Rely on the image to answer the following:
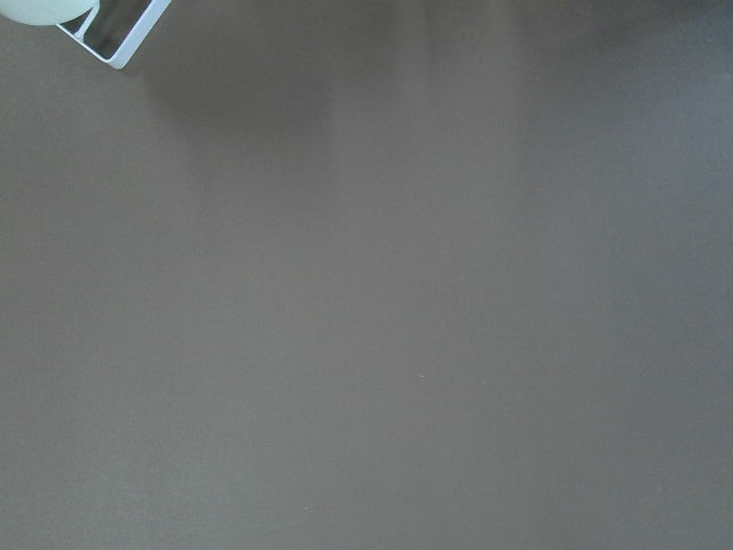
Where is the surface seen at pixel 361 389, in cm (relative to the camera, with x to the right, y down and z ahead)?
(-0.4, 7.0, 33.4)

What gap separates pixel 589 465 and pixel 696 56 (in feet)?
0.84

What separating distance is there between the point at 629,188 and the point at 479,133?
0.10 meters

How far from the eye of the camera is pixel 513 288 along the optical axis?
1.071 feet

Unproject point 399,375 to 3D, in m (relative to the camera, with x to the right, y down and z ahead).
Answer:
(0.020, 0.061, 0.333)

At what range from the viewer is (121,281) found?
33.2cm

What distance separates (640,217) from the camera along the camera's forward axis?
32.1 cm

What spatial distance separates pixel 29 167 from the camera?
327mm

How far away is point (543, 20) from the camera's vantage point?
31.2 cm

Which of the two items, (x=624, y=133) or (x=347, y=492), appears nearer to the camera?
(x=624, y=133)

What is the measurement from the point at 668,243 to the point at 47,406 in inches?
15.78

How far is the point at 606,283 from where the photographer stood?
325 millimetres

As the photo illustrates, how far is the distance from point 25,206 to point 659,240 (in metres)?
0.39

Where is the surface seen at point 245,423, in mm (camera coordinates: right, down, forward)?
(-77, 92, 338)

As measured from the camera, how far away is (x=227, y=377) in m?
0.34

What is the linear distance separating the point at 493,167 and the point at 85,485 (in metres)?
0.33

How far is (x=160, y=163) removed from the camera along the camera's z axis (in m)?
0.33

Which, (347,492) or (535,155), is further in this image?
(347,492)

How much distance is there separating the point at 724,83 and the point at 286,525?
0.38 m

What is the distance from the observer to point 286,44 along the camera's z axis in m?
0.32
